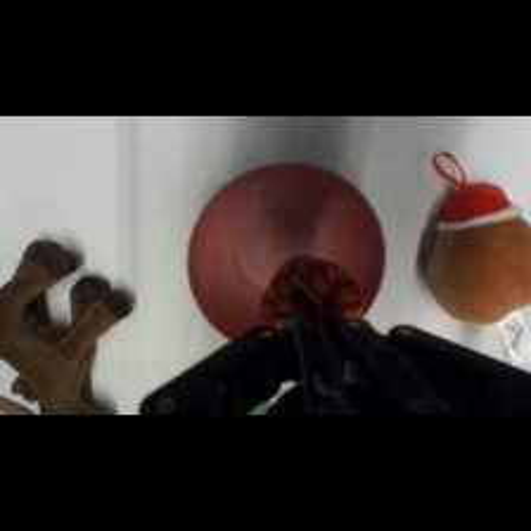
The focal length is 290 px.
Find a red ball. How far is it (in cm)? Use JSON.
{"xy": [314, 292], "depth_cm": 15.0}
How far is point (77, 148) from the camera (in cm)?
28.0
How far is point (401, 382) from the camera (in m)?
0.079
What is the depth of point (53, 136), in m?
0.278
